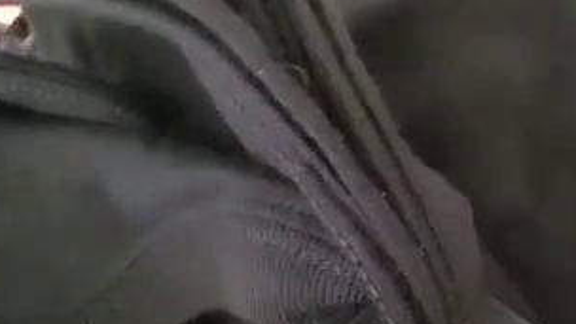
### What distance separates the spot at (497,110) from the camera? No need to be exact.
0.15 m.

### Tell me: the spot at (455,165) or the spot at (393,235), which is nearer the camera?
The spot at (393,235).

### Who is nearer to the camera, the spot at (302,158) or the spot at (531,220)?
The spot at (302,158).

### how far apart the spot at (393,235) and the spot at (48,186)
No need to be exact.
0.09 m.

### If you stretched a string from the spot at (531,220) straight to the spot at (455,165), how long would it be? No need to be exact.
0.02 m.

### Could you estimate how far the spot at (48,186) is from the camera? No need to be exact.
0.14 m.

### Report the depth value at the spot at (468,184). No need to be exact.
0.14 m.

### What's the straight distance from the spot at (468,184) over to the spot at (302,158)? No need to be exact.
0.07 m.

